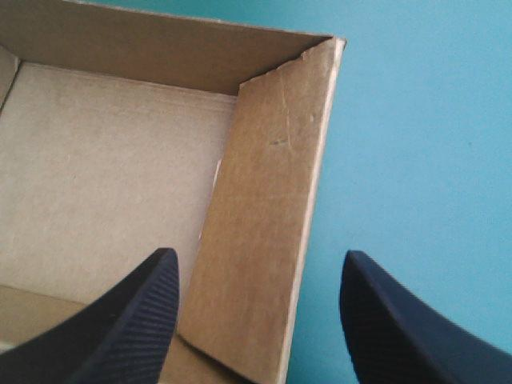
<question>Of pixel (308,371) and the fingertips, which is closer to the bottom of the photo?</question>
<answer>pixel (308,371)</answer>
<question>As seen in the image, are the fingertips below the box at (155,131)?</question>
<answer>yes</answer>
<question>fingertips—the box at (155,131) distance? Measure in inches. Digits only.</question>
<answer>9.0</answer>
